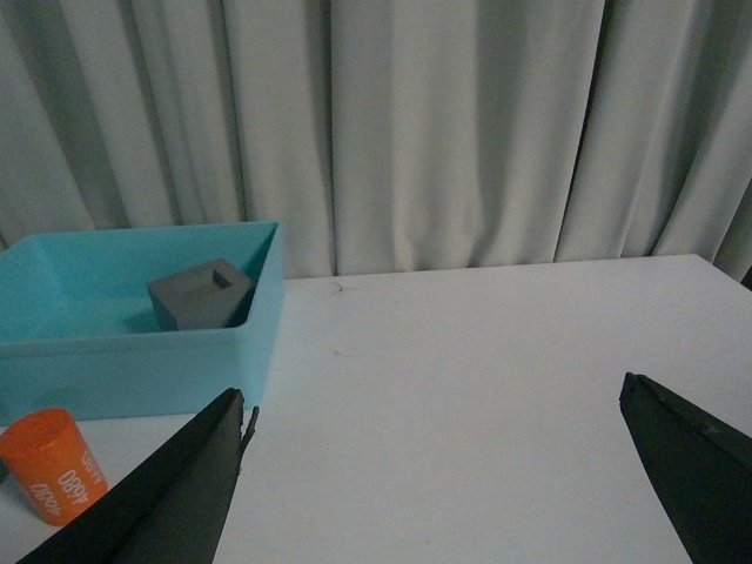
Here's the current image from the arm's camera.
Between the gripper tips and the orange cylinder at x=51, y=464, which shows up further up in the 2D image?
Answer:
the gripper tips
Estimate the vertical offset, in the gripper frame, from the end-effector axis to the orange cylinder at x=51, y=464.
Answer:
197 mm down
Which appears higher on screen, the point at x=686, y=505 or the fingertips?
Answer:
the fingertips
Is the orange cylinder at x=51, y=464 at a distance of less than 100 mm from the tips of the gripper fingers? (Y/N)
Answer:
N
